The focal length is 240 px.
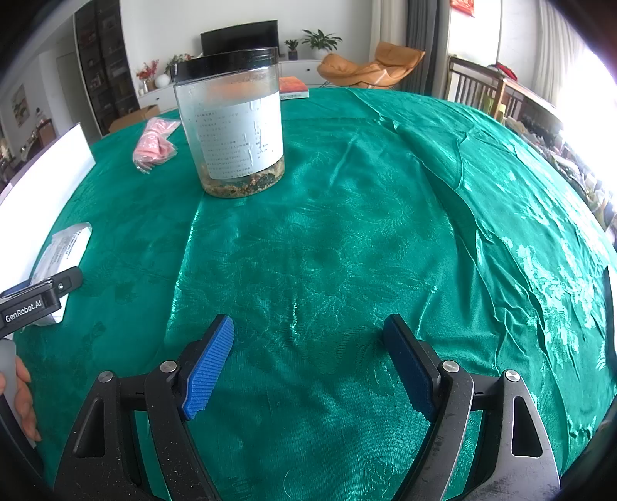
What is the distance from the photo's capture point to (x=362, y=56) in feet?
6.515

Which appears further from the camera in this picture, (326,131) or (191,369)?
(326,131)

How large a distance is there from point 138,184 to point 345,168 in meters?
0.232

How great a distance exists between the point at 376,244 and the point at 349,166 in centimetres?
9.6

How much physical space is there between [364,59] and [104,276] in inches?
121.61

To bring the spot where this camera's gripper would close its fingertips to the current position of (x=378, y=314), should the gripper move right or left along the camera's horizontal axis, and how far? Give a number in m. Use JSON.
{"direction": "right", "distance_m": 0.037}

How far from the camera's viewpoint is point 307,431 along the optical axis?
83 millimetres

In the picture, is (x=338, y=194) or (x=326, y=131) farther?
(x=326, y=131)

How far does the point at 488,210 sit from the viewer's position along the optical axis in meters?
0.171

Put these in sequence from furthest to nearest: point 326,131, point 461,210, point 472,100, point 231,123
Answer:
point 472,100 → point 326,131 → point 461,210 → point 231,123

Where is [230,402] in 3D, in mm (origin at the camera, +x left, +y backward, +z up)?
(36, -92, -69)

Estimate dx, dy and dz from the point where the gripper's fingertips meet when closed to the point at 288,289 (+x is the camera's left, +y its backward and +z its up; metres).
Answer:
(0.011, -0.002, 0.017)

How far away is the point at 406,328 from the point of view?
92 mm

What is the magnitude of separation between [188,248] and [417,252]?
0.156 metres

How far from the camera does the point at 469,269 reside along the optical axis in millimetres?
132

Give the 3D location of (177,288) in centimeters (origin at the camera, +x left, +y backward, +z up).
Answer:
(8.0, -13.2, -2.1)

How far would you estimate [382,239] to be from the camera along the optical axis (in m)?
0.152

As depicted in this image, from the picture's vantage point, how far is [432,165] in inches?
8.30

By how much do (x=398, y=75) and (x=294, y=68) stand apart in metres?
1.196

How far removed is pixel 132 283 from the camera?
13.4cm

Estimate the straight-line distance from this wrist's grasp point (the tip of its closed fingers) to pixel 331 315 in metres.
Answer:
0.016

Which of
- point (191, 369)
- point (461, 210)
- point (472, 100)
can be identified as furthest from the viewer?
point (472, 100)

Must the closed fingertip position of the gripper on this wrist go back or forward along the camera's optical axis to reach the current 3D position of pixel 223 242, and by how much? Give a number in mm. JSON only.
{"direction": "forward", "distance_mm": 25}

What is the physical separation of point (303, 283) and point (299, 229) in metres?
0.042

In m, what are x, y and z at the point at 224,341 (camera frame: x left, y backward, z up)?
(0.037, -0.097, -0.039)

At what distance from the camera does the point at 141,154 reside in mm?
218

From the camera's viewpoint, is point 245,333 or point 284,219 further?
point 284,219
